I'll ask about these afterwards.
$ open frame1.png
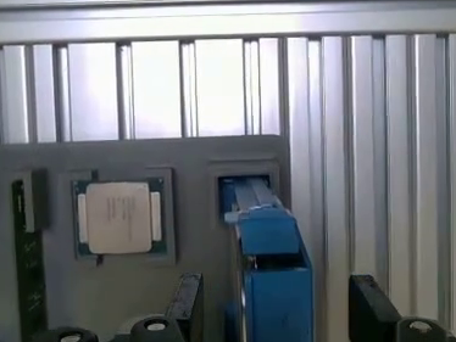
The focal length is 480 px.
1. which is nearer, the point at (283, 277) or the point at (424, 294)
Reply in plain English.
From the camera's viewpoint, the closer of the point at (283, 277) and the point at (424, 294) is the point at (283, 277).
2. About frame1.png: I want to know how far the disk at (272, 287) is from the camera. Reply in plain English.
Relative to the camera, the disk at (272, 287) sits at a depth of 5.7 in.
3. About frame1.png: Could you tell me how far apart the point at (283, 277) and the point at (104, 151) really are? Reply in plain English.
The straight-line distance between the point at (283, 277) and the point at (104, 151) is 7.2 in.
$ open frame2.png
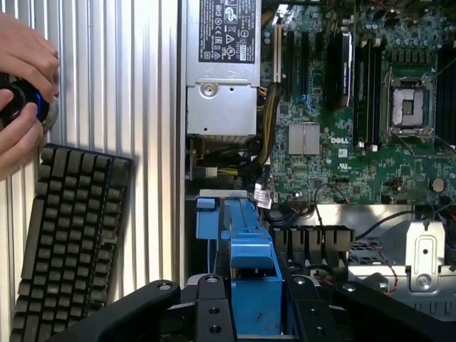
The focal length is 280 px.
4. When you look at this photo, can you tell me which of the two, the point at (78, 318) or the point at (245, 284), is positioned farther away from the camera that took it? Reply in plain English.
For the point at (78, 318) versus the point at (245, 284), the deeper object is the point at (78, 318).
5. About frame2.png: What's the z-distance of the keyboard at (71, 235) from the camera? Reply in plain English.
Looking through the camera, the keyboard at (71, 235) is about 15.3 in away.
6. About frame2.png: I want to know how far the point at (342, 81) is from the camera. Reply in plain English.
The distance between the lens and the point at (342, 81) is 13.2 in.
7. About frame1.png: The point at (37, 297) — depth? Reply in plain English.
In camera coordinates, the point at (37, 297) has a depth of 11.7 in.
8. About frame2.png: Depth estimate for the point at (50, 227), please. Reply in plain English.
The point at (50, 227) lies at roughly 15.2 in from the camera.
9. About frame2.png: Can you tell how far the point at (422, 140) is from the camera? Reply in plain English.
The distance from the camera to the point at (422, 140) is 16.2 in.
